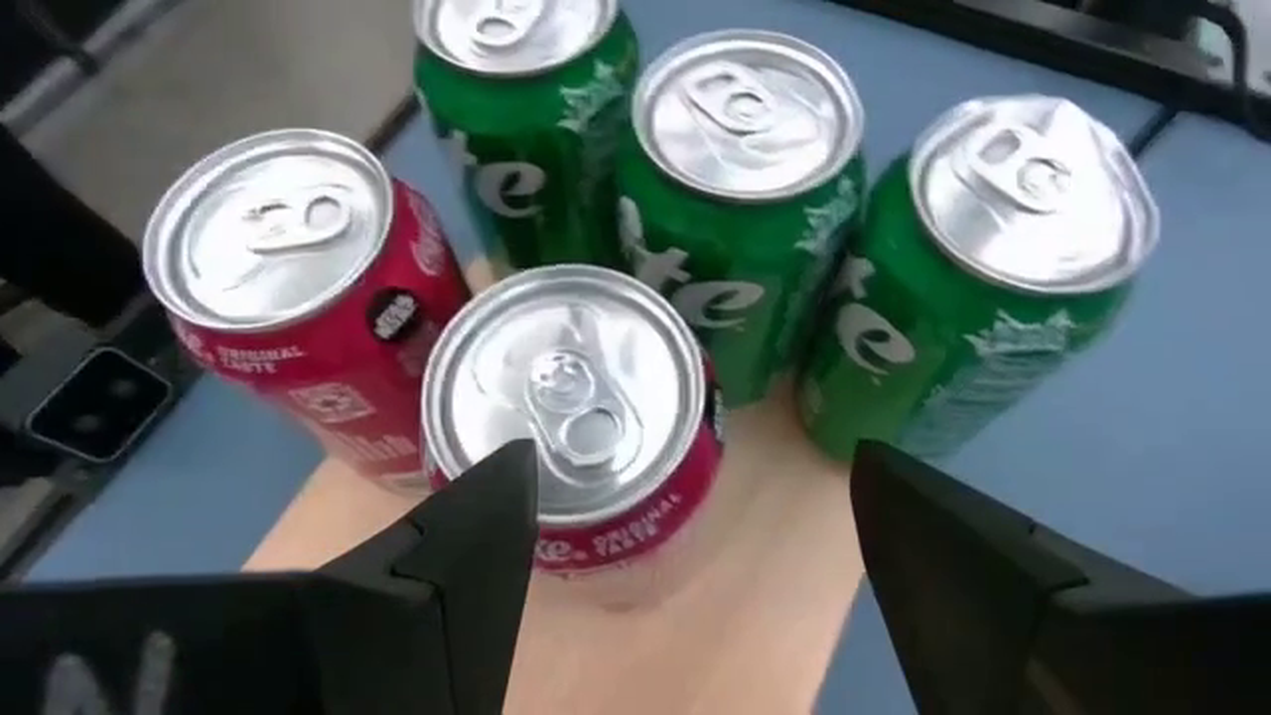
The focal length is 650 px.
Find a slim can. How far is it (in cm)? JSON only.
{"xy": [566, 366], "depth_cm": 12.3}
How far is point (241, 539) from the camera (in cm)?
27.6
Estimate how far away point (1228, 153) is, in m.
0.373
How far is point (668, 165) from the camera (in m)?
0.146
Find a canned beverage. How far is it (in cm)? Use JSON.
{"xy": [1013, 225], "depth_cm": 13.5}
